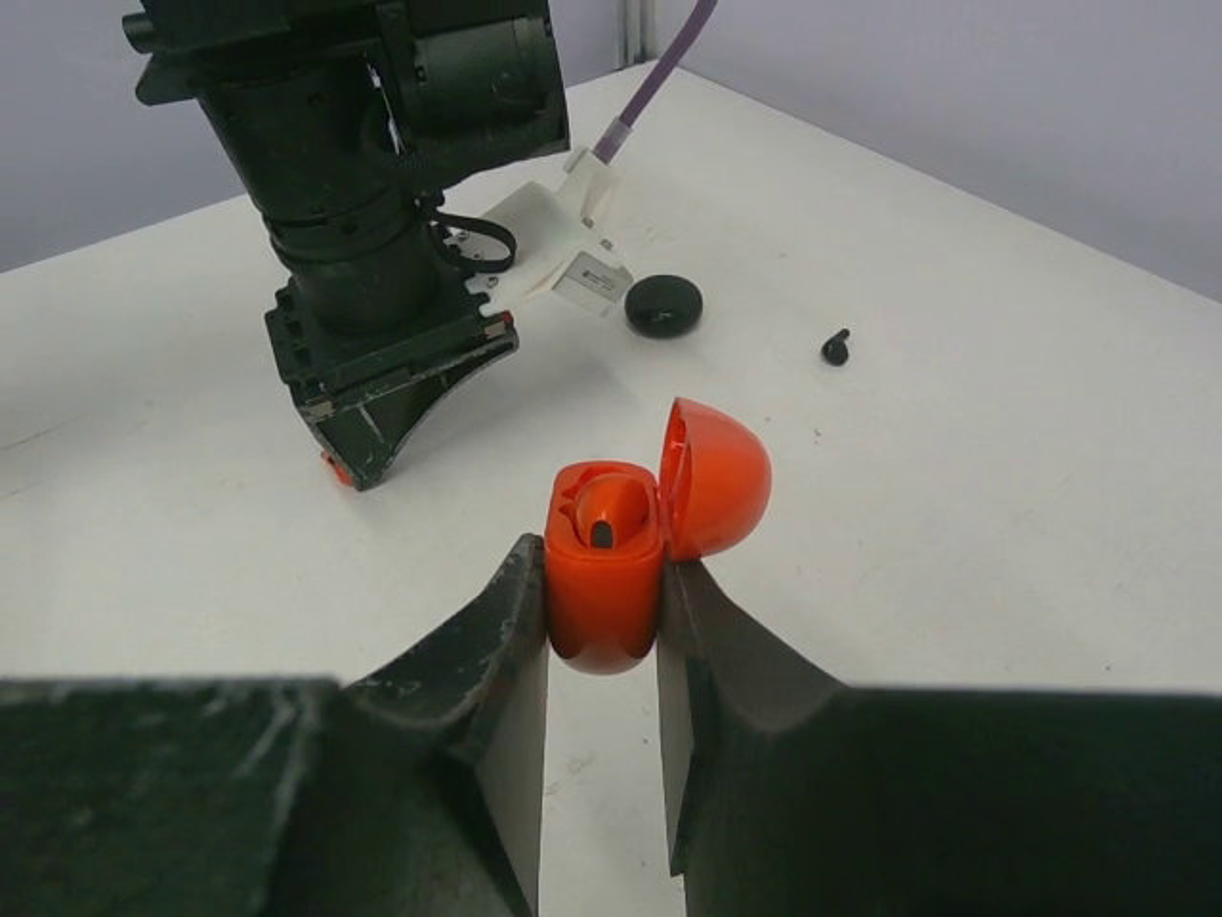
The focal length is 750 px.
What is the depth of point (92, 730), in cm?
3.3
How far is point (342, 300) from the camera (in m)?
0.29
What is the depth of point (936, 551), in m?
0.35
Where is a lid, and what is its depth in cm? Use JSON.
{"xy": [715, 478], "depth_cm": 11.8}
